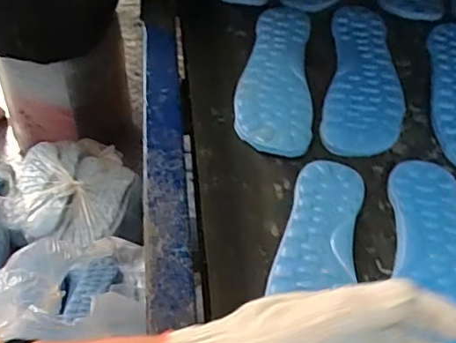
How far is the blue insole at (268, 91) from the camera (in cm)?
62.2
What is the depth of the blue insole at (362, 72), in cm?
63.2
